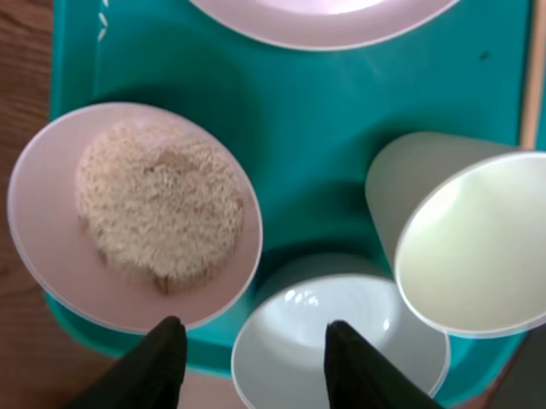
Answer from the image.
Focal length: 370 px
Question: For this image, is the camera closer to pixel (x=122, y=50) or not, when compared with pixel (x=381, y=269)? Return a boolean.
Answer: true

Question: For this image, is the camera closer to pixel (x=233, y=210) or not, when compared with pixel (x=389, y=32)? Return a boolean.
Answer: false

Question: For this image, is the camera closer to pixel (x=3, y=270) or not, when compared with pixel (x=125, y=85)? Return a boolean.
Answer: false

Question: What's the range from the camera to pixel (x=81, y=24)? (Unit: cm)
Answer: 17.6 centimeters

